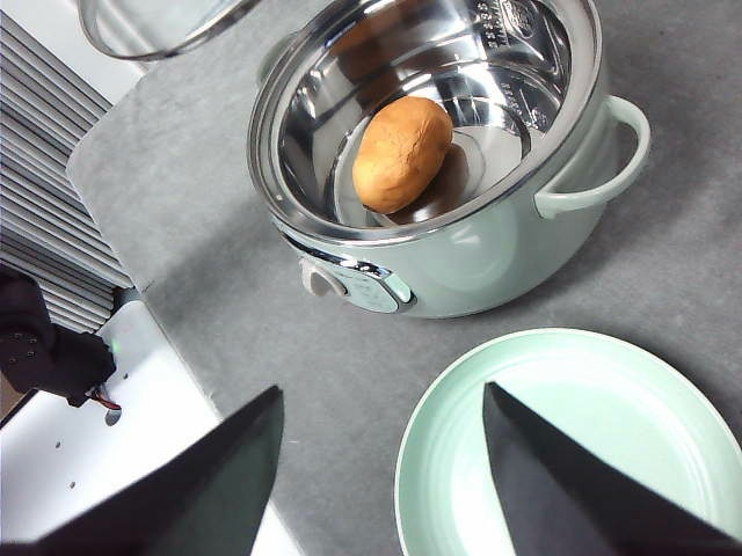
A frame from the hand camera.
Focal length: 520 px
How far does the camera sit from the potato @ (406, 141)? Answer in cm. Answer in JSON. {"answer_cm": 36.4}
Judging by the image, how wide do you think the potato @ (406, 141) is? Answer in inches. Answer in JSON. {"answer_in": 2.4}
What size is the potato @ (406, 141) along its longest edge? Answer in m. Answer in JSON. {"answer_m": 0.087}
